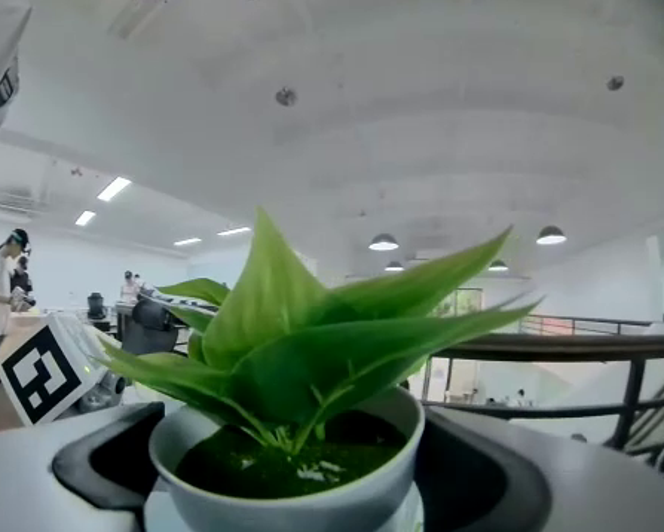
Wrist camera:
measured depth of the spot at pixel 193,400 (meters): 0.07
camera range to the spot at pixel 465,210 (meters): 4.67
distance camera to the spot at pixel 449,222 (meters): 5.23
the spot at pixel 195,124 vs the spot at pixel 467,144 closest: spot at pixel 195,124
